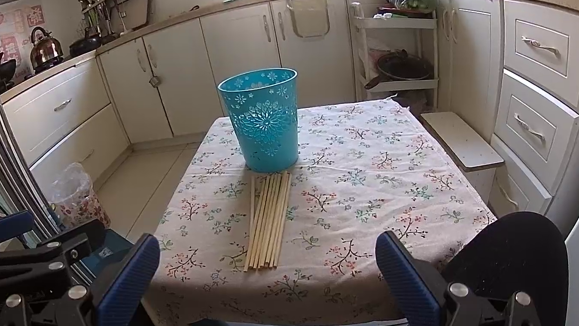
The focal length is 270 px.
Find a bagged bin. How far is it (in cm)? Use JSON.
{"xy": [72, 195], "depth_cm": 90.5}
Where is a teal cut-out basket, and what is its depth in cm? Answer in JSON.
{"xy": [258, 99], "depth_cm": 40.5}
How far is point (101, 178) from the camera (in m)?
1.427
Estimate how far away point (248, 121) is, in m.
0.425
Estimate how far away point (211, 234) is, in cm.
37.2
